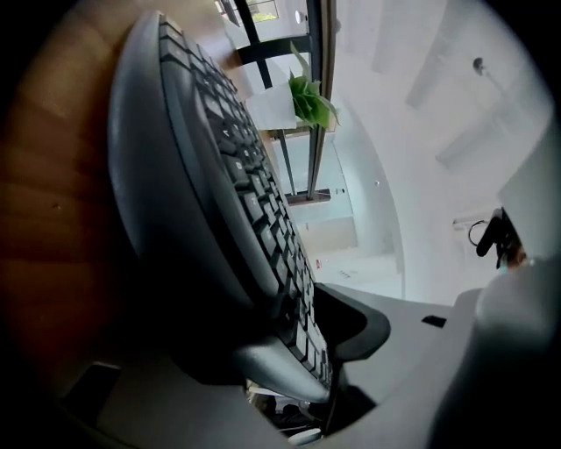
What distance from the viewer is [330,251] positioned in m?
3.44

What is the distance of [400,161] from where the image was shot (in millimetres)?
1699

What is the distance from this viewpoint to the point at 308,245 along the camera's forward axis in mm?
3662

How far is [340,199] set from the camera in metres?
3.54

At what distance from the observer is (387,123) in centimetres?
156.4

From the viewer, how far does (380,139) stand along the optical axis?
1.84 m

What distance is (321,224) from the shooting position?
3652 mm
